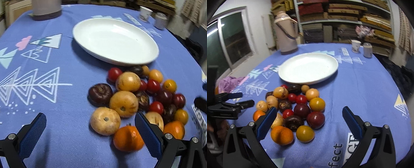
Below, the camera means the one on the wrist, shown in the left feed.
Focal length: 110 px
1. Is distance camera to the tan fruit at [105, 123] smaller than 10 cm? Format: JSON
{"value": false}
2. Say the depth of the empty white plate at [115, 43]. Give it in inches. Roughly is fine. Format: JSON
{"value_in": 12}
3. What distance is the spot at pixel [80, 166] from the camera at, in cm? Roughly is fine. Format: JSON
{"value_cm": 12}
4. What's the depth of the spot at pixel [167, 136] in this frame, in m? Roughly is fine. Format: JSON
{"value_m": 0.07}
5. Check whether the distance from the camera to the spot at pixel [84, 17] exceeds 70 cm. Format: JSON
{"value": false}
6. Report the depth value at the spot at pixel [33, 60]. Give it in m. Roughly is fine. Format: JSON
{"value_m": 0.23}
